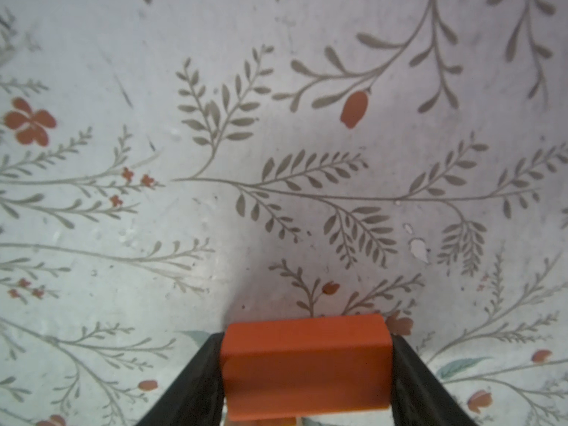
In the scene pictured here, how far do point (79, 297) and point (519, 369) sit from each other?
0.182 meters

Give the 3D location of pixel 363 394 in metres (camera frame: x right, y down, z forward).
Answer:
(0.029, 0.060, 0.087)

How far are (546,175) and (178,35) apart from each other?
0.128 metres

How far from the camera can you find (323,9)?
0.070 m

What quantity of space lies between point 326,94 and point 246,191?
0.040 meters

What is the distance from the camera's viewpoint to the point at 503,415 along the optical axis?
0.106 meters

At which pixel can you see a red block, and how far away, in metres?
(305, 365), 0.085 metres

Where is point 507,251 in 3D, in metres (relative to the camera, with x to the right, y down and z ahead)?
(0.085, 0.014, 0.085)

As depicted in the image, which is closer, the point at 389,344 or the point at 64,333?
the point at 389,344

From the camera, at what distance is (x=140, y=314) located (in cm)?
10.2

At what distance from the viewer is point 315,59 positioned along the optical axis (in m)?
0.074

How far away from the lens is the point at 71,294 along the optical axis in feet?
0.334

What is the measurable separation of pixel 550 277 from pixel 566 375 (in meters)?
0.050

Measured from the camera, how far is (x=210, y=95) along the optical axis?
0.260ft

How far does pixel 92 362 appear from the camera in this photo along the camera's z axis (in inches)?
4.34

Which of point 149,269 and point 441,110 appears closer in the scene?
point 441,110

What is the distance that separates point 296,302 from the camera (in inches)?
3.81
